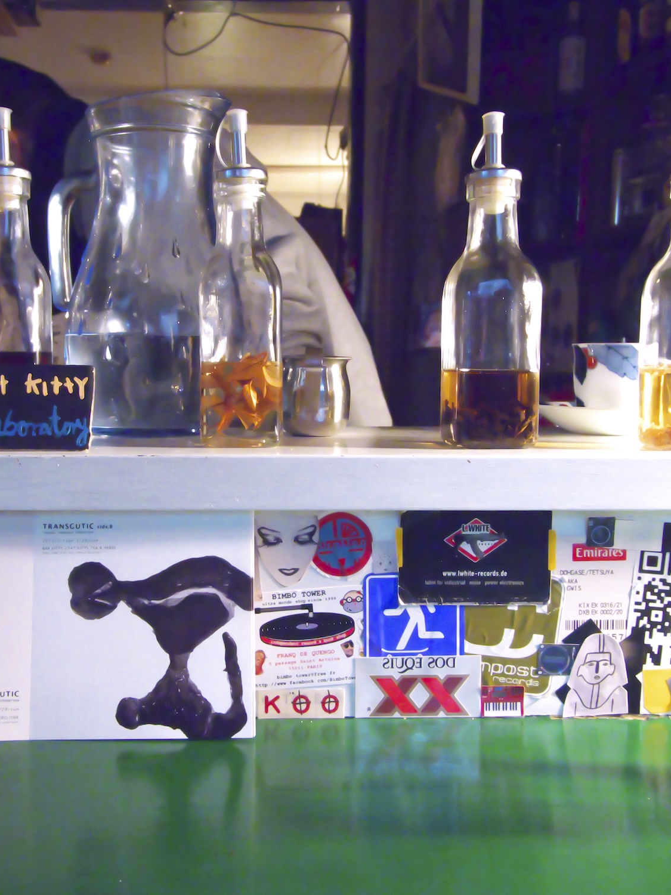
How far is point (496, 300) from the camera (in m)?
0.569
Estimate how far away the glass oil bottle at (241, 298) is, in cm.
59.5
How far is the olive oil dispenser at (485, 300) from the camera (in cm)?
59.3
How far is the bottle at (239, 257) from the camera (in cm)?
59.5
